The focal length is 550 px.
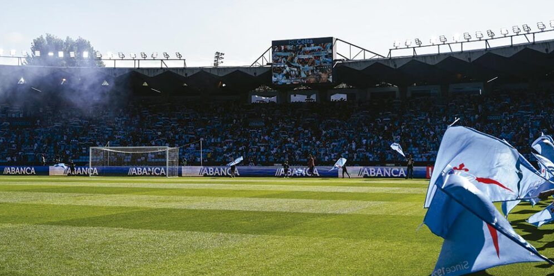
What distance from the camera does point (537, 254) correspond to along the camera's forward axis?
540cm

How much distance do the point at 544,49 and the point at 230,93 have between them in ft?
103

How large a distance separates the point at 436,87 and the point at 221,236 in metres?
46.6

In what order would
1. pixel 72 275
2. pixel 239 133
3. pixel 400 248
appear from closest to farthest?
pixel 72 275 < pixel 400 248 < pixel 239 133

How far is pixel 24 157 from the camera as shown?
52.7 metres

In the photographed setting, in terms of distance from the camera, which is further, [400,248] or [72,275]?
[400,248]

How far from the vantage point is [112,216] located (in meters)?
14.4

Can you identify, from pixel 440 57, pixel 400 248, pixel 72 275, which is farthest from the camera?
pixel 440 57

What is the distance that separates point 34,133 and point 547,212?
2099 inches

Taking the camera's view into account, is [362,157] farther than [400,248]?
Yes

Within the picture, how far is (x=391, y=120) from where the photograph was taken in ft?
167

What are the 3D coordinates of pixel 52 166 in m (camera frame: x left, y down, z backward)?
(18.89, 2.43, -46.16)

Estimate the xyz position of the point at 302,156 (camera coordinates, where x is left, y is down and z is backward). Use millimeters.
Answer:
(-2259, 1646, -48719)

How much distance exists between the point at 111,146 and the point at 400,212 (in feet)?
145

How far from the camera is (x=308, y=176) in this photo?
4130cm

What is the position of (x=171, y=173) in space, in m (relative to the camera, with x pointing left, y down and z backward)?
(8.49, 2.85, -44.26)

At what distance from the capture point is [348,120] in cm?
5310

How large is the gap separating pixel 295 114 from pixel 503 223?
50.2m

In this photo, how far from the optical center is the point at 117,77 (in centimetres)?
5345

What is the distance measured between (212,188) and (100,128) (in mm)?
34502

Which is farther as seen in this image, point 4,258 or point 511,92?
point 511,92

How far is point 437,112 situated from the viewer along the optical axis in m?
50.6

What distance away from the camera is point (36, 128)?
5660cm
